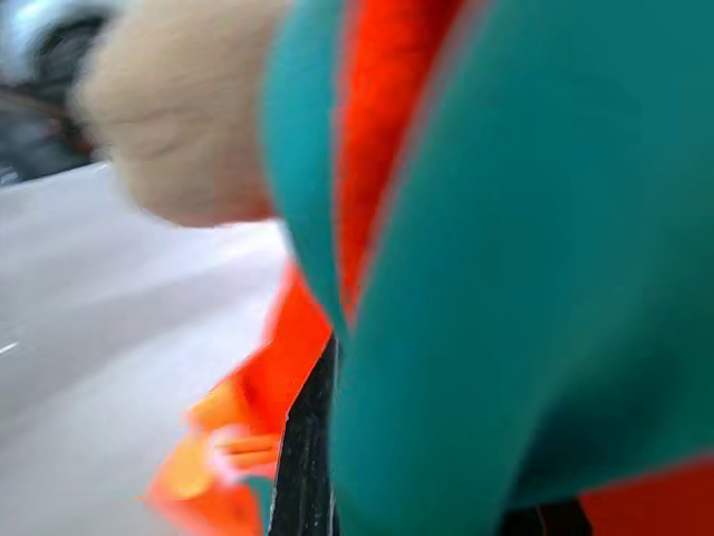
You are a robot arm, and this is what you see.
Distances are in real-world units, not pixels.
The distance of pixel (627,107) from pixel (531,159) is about 1 cm.
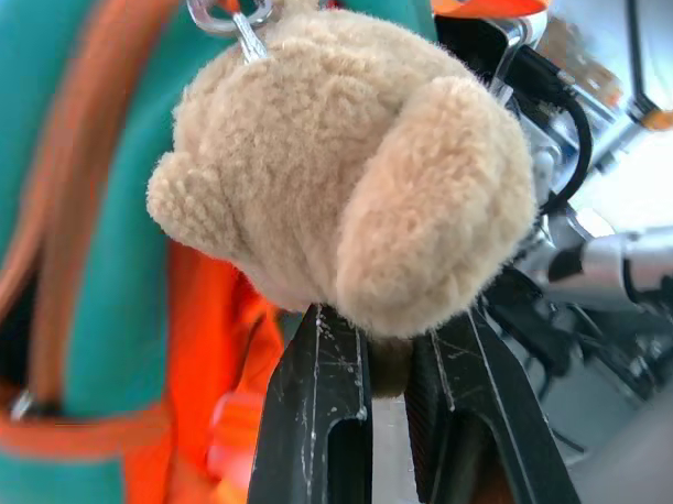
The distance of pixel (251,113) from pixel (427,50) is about 3 cm.
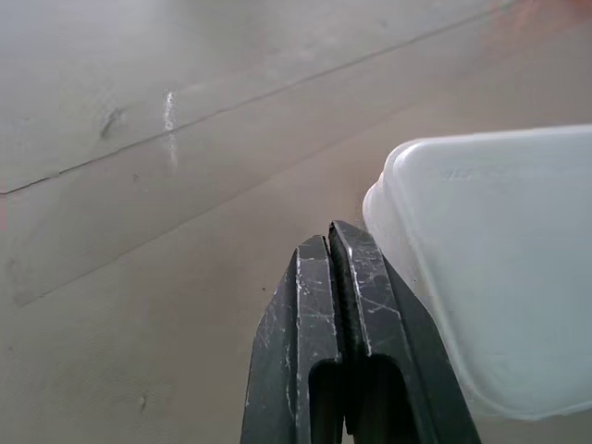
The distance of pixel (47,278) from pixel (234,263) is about 6 cm.
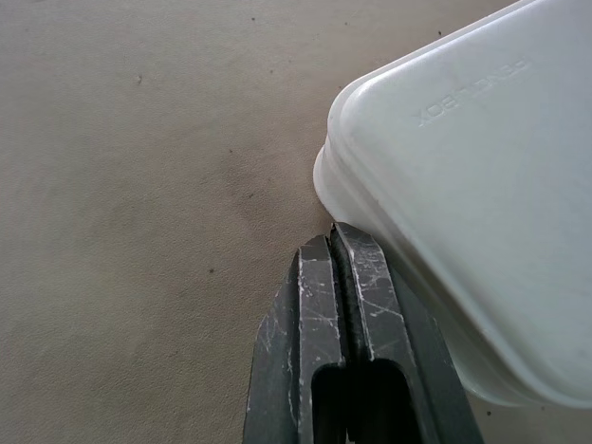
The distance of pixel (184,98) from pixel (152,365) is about 9 cm.
